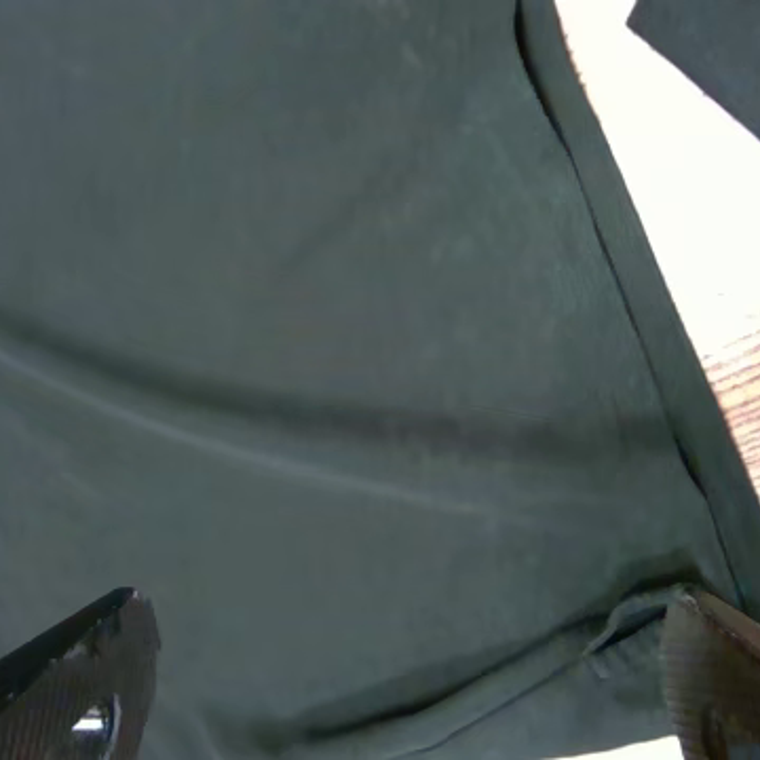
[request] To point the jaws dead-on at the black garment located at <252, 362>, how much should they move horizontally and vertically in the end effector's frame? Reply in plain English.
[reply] In the gripper's frame, pointing the fingers straight at the black garment located at <252, 362> calls for a shift of 65mm to the left and 40mm down.
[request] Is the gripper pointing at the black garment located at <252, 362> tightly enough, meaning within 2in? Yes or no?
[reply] No.
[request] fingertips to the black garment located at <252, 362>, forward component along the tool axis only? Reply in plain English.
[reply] Along the tool axis, the black garment located at <252, 362> sits beyond the tool tip by 185mm.
